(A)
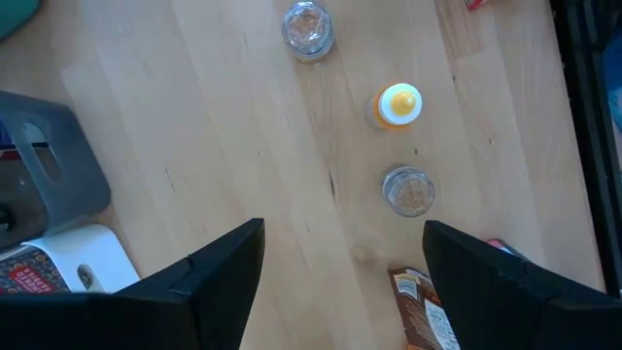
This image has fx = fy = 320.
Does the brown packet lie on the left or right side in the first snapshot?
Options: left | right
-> right
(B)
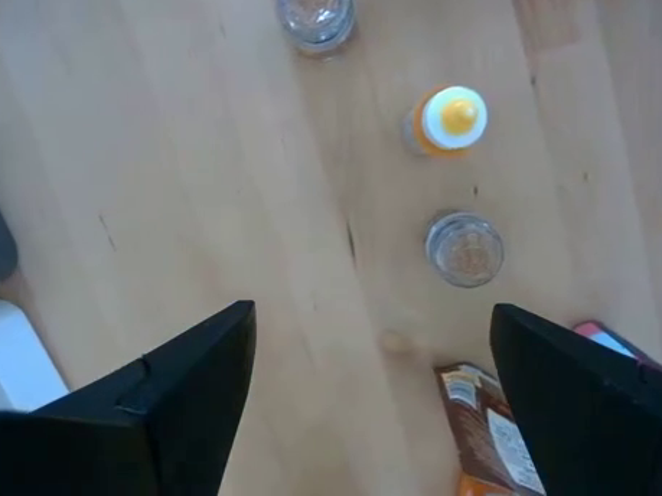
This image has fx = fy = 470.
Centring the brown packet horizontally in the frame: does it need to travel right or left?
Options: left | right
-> left
